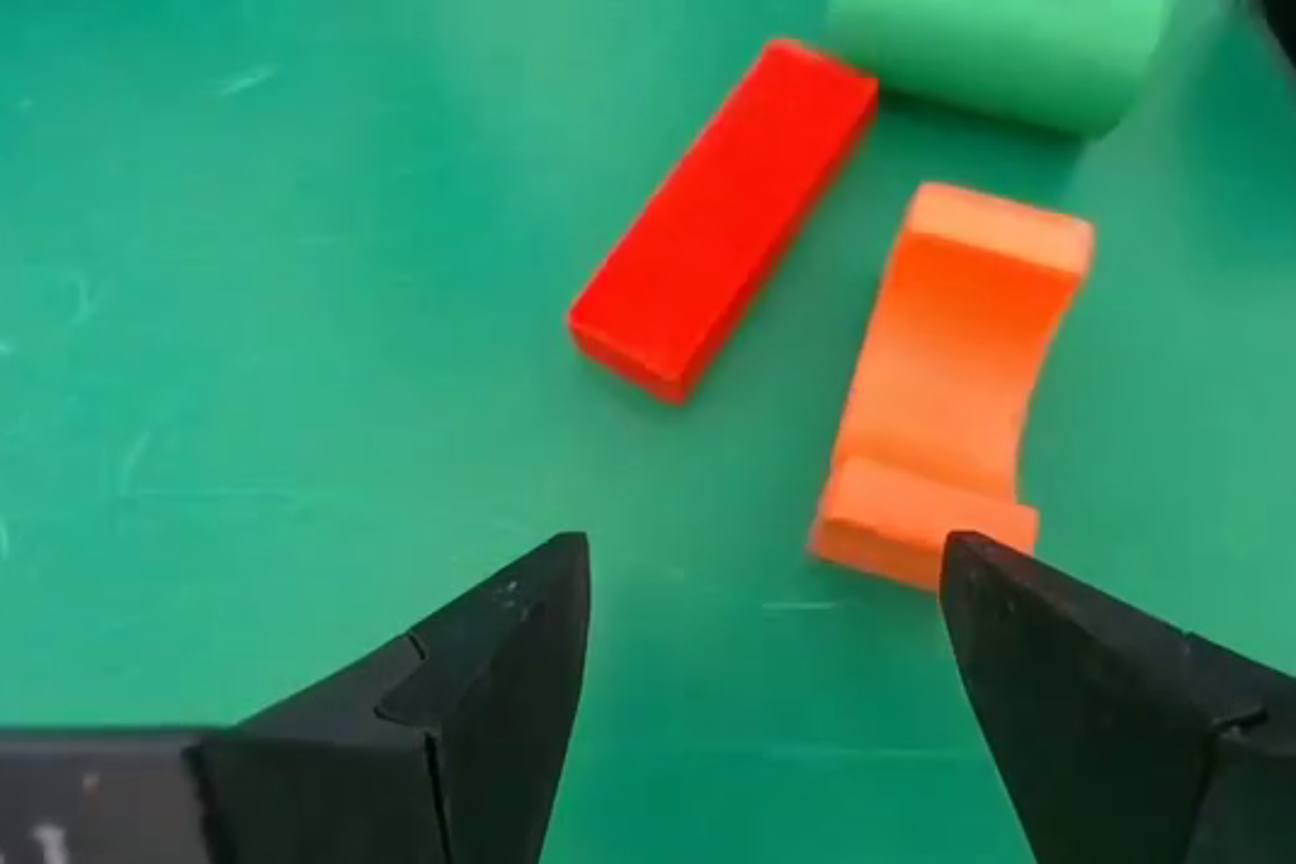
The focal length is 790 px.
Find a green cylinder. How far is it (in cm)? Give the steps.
Pixel: (1037, 61)
Opposite edges: (867, 67), (1149, 67)
Size in the image = 1149 - 867 = 282 px
Actual size ≈ 5.1 cm
Distance from the camera = focal length × actual size / size in the image = 790 × 5.1 / 282 = 14.3 cm
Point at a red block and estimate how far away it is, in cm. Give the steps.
Pixel: (666, 299)
Opposite edges: (671, 177), (780, 250)
Size in the image = √((780 - 671)² + (250 - 177)²) = 131 px
Actual size ≈ 2.5 cm
Distance from the camera = focal length × actual size / size in the image = 790 × 2.5 / 131 = 15.1 cm
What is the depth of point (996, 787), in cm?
13.0
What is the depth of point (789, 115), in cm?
15.5
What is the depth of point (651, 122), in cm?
17.4
